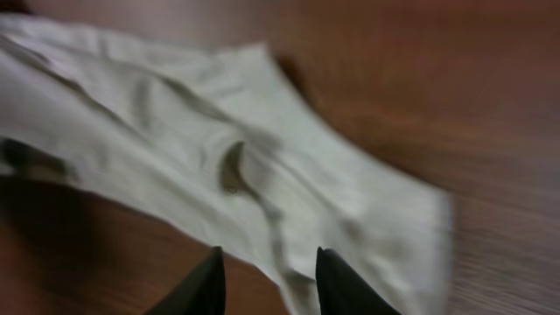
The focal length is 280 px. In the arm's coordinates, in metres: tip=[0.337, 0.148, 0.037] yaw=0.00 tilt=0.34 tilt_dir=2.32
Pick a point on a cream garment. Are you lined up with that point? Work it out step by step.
Cream garment: at (138, 108)
Where the gripper would land: (300, 211)
Offset right in the picture ≈ -0.089 m
Offset up in the picture ≈ 0.050 m
Picture right, in the arm's axes = (cos(yaw), sin(yaw)) = (cos(0.00), sin(0.00)) = (1.000, 0.000)
Picture up, in the arm's axes = (-sin(yaw), cos(yaw)) = (0.000, 1.000)
Move = offset right × picture right + offset up × picture up = -0.089 × (1.000, 0.000) + 0.050 × (0.000, 1.000) = (-0.089, 0.050) m
New position = tip + move = (0.337, 0.148) + (-0.089, 0.050) = (0.248, 0.198) m
Distance to move = √((-0.089)² + 0.050²) = 0.102 m
Lined up (within 0.02 m)? 0.102 ≥ 0.02, so no
